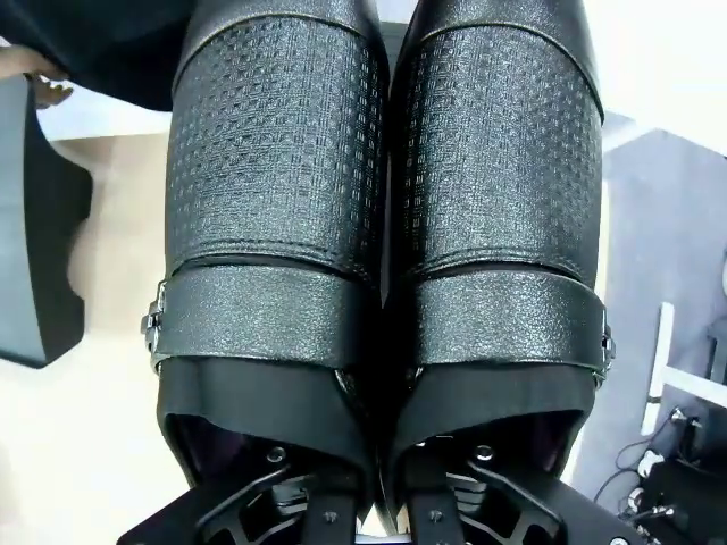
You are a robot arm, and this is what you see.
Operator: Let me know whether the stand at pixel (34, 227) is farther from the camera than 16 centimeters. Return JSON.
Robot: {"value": true}
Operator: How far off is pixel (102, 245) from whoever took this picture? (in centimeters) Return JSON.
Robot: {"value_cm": 33.5}
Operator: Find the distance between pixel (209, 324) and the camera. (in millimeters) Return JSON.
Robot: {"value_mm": 96}
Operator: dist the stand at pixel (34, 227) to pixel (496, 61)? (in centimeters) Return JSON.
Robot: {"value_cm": 34.6}
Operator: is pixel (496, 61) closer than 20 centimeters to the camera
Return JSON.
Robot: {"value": true}
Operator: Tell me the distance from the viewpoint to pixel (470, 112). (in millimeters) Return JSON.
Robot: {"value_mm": 101}
